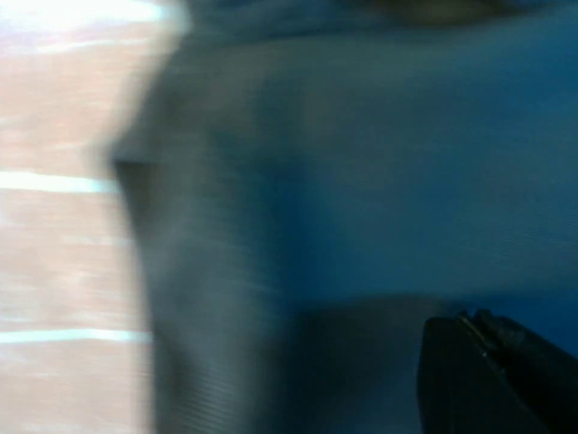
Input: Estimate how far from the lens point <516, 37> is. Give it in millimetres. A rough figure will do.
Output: Around 123 millimeters.
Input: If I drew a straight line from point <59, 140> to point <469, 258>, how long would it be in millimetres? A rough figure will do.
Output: Around 100 millimeters.
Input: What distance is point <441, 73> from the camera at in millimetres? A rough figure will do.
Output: Around 124 millimeters.
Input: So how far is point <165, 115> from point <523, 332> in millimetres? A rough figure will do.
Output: Around 88 millimeters.
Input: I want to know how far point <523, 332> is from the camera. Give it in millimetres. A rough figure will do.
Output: Around 114 millimeters.
